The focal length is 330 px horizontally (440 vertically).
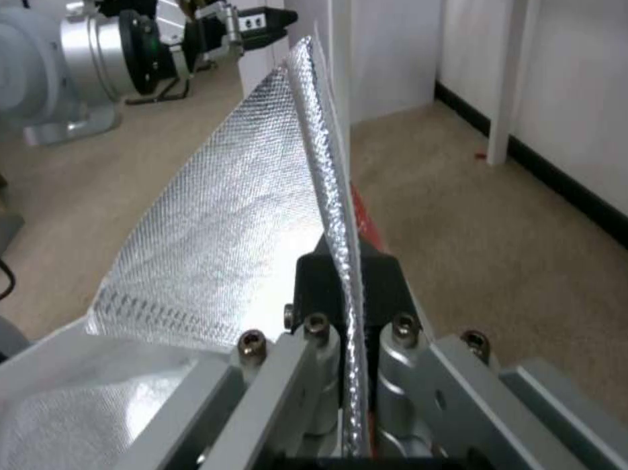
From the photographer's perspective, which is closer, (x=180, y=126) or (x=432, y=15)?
(x=432, y=15)

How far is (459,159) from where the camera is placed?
3.611ft

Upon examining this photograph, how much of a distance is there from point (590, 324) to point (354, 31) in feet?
3.296

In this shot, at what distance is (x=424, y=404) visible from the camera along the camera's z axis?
3.25 inches

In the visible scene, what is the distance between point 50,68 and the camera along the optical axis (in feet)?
1.077

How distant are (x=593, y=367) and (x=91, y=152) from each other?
1.845 m

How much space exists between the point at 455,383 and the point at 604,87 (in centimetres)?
99.2

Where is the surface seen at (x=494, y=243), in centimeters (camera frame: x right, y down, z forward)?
(46.8, 1.6, 84.1)

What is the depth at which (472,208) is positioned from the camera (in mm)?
936

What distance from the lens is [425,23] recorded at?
1.271 meters

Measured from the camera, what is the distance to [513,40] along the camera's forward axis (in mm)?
889

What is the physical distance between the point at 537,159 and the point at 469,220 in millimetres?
289

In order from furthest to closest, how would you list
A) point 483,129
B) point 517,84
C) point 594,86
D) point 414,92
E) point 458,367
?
point 414,92, point 483,129, point 517,84, point 594,86, point 458,367

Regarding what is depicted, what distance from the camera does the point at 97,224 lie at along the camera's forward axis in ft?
3.601

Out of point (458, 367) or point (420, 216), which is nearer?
point (458, 367)

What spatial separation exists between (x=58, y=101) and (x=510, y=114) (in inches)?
43.42

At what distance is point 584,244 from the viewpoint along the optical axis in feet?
2.605

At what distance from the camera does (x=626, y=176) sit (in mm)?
748

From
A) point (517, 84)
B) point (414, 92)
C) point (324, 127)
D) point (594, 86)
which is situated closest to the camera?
point (324, 127)

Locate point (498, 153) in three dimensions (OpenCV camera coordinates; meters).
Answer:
(0.596, -0.199, 1.045)

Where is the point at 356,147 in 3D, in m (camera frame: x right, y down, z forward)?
(0.163, -0.255, 1.257)

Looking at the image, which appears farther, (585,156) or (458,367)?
(585,156)

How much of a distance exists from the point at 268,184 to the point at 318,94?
2.00 inches
